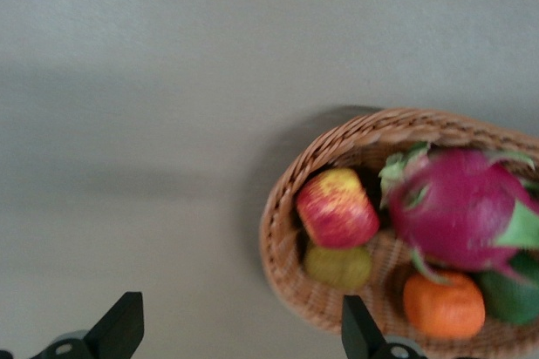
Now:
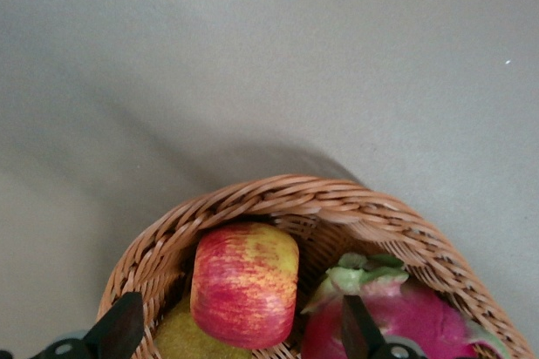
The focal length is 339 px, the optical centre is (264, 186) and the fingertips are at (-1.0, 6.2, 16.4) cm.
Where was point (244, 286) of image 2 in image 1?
[333, 209]
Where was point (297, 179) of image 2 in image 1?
[328, 133]
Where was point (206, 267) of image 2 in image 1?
[307, 212]
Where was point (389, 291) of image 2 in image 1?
[421, 164]
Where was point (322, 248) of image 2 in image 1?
[374, 164]
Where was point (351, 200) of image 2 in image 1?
[366, 126]
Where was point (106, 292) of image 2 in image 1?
[264, 259]
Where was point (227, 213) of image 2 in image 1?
[301, 176]
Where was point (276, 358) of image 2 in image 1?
[390, 252]
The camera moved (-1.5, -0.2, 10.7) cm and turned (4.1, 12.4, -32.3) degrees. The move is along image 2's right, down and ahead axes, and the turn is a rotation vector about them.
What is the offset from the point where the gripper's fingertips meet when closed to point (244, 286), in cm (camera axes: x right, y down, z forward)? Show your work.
In image 1: (333, 209)
Lens distortion: small
Corrected for the turn = (333, 209) rotated by (-4.1, -12.4, 32.3) degrees = (233, 245)
Parallax in y = 245 - 286 = -41 px
Pixels from centre = 245 - 186 = 59 px
Depth = (focal length * move down - pixels from centre * move ahead) / parallax = (339 * (-0.2) - 59 * 10.7) / (-41) = (-67.8 - 631.3) / (-41) = -699.1 / (-41) = 17.1 cm
Right of the camera = (x - centre x) * depth / focal length = (244 - 264) * 17.1 / 339 = -1.0 cm
Down from the camera = (y - centre y) * depth / focal length = (286 - 186) * 17.1 / 339 = 5.0 cm
Offset = (right, down, depth) - fingertips = (-1.0, 5.0, 17.1) - (-1.0, 6.2, 16.4) = (0.0, -1.2, 0.7) cm
Is that point where the fingertips would close? maybe
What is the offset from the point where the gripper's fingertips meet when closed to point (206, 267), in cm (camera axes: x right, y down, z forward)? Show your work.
In image 1: (307, 212)
Lens distortion: small
Corrected for the turn = (307, 212) rotated by (-4.1, -12.4, 32.3) degrees = (210, 234)
Parallax in y = 234 - 267 = -33 px
Pixels from centre = 234 - 186 = 48 px
Depth = (focal length * move down - pixels from centre * move ahead) / parallax = (339 * (-0.2) - 48 * 10.7) / (-33) = (-67.8 - 513.6) / (-33) = -581.4 / (-33) = 17.6 cm
Right of the camera = (x - centre x) * depth / focal length = (206 - 264) * 17.6 / 339 = -3.0 cm
Down from the camera = (y - centre y) * depth / focal length = (267 - 186) * 17.6 / 339 = 4.2 cm
Offset = (right, down, depth) - fingertips = (-3.0, 4.2, 17.6) - (-1.0, 6.2, 16.4) = (-2.0, -2.0, 1.2) cm
Is that point where the fingertips would close? no
